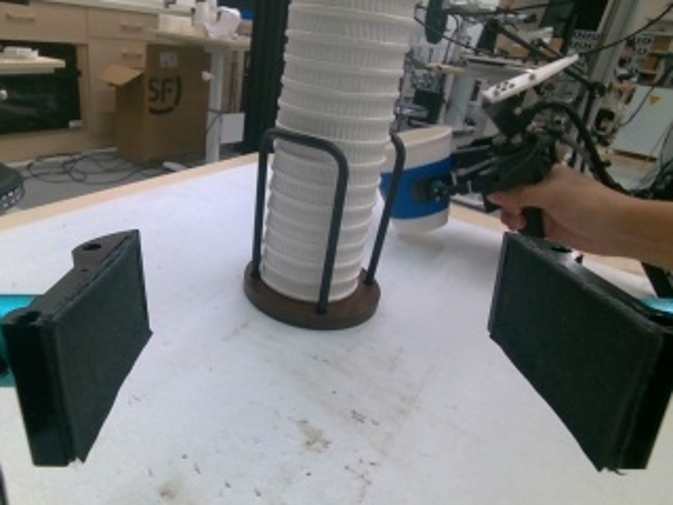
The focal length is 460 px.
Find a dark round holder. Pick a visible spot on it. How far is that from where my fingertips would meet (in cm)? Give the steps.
Where the fingertips would meet: pixel (316, 282), depth ≈ 11.4 cm
Dark round holder: pixel (324, 314), depth ≈ 31.9 cm
Ahead = object depth − fingertip depth = 31.9 − 11.4 = 20.5 cm
Right of the fingertips ≈ 2.3 cm
Down from the fingertips ≈ 3.6 cm
Distance = √(ahead² + right² + down²) = √(20.5² + 2.3² + 3.6²) = 20.9 cm
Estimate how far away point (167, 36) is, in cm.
218.0
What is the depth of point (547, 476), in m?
0.230
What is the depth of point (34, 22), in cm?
227.4
